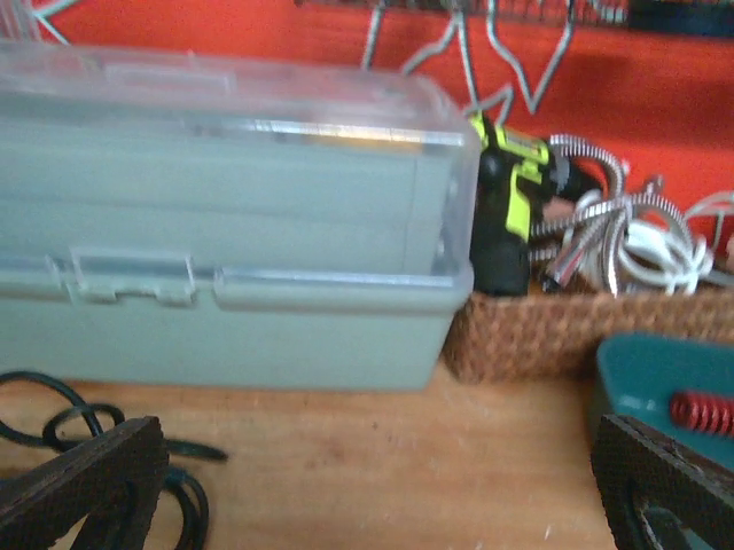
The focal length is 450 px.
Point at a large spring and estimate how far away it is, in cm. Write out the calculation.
Position in the image: (707, 413)
Opposite edges: (700, 430), (706, 393)
Size in pixels = sqrt((706 - 700)^2 + (430 - 393)^2) = 37 px
Physical size: about 2.9 cm
Distance = focal length * physical size / size in pixels = 450 * 2.9 / 37 = 35.3 cm
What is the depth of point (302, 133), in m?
0.247
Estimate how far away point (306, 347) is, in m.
0.318
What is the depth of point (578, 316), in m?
0.347
